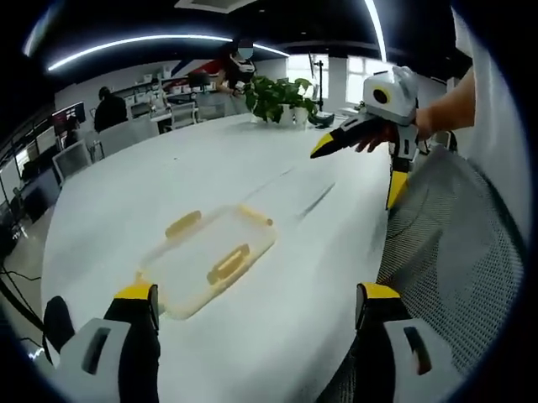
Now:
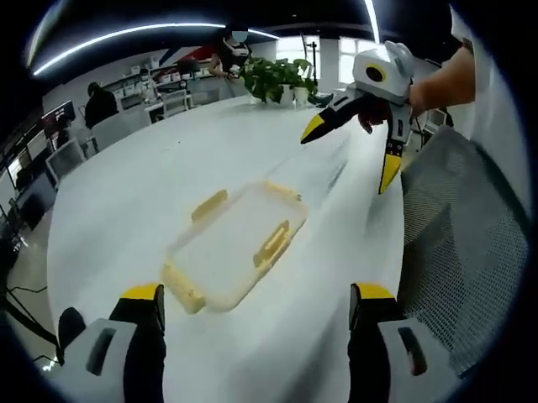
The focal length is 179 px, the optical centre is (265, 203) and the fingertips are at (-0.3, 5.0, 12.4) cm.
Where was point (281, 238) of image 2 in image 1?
[238, 260]
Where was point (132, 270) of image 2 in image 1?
[113, 273]
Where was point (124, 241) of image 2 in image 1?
[111, 246]
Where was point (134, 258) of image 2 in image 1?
[117, 263]
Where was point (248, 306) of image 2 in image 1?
[201, 318]
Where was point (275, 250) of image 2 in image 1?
[232, 271]
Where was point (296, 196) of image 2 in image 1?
[266, 220]
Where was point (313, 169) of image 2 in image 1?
[293, 193]
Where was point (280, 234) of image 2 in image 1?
[237, 257]
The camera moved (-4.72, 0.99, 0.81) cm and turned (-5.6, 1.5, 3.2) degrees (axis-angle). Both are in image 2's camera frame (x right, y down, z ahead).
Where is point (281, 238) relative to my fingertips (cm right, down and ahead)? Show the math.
Match in image 1: (238, 260)
Lens distortion: small
Corrected for the turn = (238, 260) rotated by (5.6, -1.5, -3.2) degrees = (237, 243)
Parallax in x = 237 - 281 = -44 px
Pixels from centre = 237 - 265 = -28 px
Depth = (focal length · move right - pixels from centre · move ahead) / parallax = (179 · (-4.72) - (-28) · 0.81) / (-44) = (-844.88 - (-22.68)) / (-44) = -822.2 / (-44) = 18.7 cm
Right of the camera = (x - centre x) · depth / focal length = (281 - 265) · 18.7 / 179 = 1.7 cm
Down from the camera = (y - centre y) · depth / focal length = (238 - 203) · 18.7 / 179 = 3.7 cm
From the fingertips = (right, down, depth) - fingertips = (1.7, 3.7, 18.7) - (-0.3, 5.0, 12.4) = (2.0, -1.3, 6.3) cm
Between the fingers? no
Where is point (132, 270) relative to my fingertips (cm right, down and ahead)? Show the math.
Match in image 1: (113, 273)
Lens distortion: too large to triangulate
Estimated depth ≈ 16.7 cm
Right of the camera ≈ -16.9 cm
Down from the camera ≈ 8.5 cm
From the fingertips = (right, down, depth) - fingertips = (-16.9, 8.5, 16.7) - (-0.3, 5.0, 12.4) = (-16.6, 3.5, 4.3) cm
Between the fingers? no
